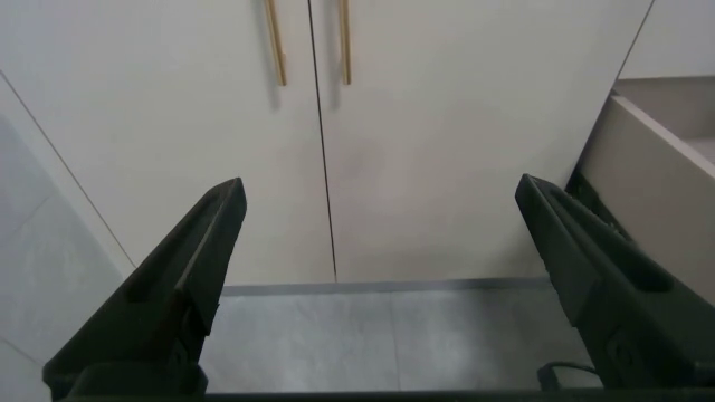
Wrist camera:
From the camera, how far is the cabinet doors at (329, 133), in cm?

52.5

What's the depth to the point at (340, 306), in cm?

84.1

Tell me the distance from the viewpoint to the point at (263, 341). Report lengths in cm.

78.5

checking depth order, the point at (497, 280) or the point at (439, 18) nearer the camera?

point at (439, 18)

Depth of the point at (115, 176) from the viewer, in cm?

57.4

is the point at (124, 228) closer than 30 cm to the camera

no

